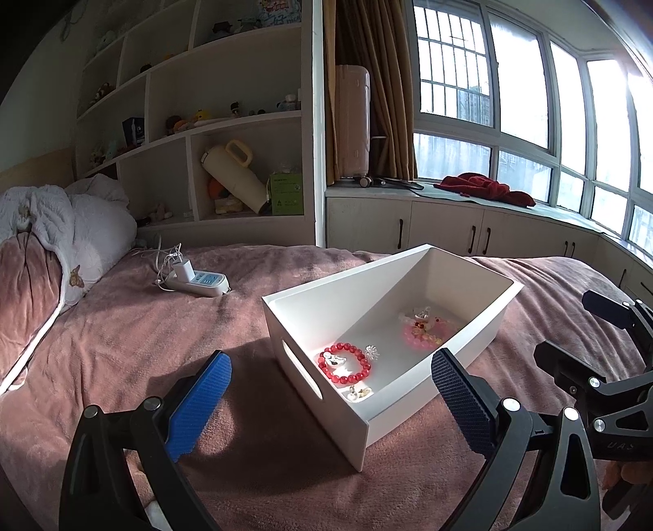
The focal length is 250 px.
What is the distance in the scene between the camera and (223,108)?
2.081 feet

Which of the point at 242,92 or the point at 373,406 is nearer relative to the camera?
the point at 373,406

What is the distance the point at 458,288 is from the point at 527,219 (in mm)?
996

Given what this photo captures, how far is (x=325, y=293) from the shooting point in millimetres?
306

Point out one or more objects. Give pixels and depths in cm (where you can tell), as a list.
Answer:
- pink blanket [122, 334]: 33.6 cm
- white box [460, 286]: 36.3 cm
- red bead bracelet [344, 365]

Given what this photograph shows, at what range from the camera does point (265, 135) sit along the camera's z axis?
644mm

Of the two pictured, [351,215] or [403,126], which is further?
[403,126]

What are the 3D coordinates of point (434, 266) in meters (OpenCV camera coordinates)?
(0.178, -0.027, 0.398)

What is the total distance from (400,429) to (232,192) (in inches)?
28.60

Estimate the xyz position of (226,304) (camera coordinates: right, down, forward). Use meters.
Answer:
(-0.181, 0.039, 0.416)

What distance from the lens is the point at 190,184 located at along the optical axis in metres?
0.65

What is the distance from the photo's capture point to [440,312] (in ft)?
1.29

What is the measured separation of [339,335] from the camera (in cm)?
34.8

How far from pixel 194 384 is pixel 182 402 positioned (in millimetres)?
11

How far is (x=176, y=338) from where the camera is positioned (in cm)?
34.2

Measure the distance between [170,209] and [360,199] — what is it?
774 mm

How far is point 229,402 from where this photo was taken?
24.7 cm

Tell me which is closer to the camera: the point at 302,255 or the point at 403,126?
the point at 302,255
